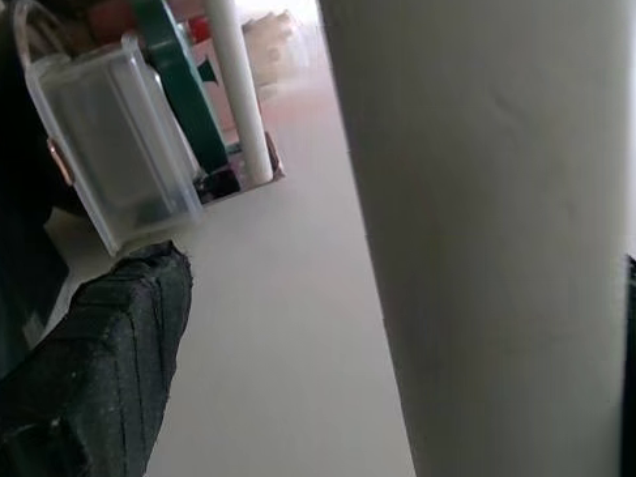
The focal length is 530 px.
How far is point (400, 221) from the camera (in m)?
0.07
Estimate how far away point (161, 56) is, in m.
0.78
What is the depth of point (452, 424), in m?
0.07
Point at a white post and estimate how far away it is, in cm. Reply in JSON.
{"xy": [476, 15], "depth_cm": 5.5}
